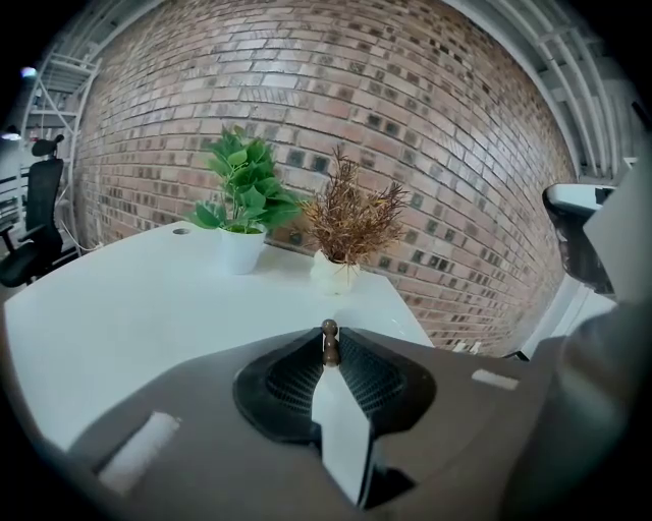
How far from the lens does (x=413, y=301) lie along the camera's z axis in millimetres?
599

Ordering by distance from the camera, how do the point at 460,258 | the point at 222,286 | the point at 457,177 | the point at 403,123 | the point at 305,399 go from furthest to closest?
the point at 460,258, the point at 457,177, the point at 403,123, the point at 222,286, the point at 305,399

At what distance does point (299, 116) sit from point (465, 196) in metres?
0.64

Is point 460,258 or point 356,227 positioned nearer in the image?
point 356,227

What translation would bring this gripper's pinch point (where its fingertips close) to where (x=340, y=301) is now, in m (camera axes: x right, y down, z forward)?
(0.019, 0.044, 0.215)

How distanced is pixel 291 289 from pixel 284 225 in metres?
0.24

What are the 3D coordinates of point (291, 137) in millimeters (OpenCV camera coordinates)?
(-107, -353, 382)

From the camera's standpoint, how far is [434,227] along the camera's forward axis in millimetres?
489

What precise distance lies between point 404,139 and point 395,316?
0.52 metres

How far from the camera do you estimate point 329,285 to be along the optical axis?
0.33 m

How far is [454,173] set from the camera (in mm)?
417

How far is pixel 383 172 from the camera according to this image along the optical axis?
42.4cm

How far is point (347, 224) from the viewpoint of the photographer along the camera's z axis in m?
0.28

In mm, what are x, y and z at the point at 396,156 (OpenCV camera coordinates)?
(213, -314, 405)

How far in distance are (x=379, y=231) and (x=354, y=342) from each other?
0.23 metres

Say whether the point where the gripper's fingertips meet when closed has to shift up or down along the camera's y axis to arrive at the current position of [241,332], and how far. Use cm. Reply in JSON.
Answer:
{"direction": "down", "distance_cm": 5.3}

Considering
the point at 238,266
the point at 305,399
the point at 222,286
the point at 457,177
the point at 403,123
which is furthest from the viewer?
the point at 457,177

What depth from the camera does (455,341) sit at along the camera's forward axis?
74.4cm

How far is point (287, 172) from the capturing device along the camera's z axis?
1.375ft

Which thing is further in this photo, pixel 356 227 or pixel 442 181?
pixel 442 181

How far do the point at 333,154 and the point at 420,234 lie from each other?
0.39 m

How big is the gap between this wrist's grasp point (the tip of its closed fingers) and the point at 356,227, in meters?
0.20

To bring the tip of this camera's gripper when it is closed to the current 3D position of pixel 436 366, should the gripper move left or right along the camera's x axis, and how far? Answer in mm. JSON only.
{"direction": "right", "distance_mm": 39}

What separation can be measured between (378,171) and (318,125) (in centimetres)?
22.7

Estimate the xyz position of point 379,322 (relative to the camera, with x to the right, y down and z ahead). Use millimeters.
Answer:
(106, 135, 297)

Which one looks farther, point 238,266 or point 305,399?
point 238,266

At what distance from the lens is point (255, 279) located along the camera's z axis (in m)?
0.31
